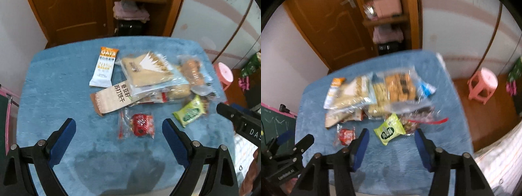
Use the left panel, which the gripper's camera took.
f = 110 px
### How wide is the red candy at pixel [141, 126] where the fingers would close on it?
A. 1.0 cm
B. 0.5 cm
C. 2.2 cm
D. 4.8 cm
D.

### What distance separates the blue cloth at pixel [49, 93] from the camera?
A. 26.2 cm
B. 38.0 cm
A.

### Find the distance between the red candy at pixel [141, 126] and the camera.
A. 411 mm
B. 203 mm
B.

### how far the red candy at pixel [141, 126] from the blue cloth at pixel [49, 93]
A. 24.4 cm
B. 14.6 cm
A.

